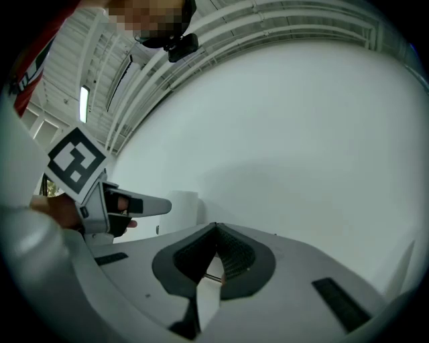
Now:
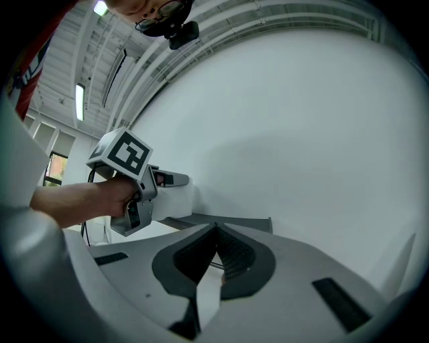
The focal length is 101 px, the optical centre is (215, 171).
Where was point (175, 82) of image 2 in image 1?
[179, 91]
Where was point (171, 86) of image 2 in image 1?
[175, 95]
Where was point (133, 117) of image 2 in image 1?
[136, 123]
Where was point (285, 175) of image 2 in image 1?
[290, 192]
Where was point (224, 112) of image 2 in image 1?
[229, 126]
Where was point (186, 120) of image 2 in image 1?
[190, 132]
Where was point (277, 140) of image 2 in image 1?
[282, 158]
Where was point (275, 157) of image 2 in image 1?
[280, 175]
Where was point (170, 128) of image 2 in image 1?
[174, 138]
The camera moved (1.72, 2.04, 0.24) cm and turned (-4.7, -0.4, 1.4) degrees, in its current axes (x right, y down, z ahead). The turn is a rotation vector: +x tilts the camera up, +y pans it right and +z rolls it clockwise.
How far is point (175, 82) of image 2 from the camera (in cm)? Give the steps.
Match in image 1: (179, 91)
Lens distortion: too large to triangulate
Estimated depth ≈ 88.3 cm
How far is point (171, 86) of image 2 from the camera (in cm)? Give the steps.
Match in image 1: (175, 95)
Lens distortion: too large to triangulate
Estimated depth ≈ 88.4 cm
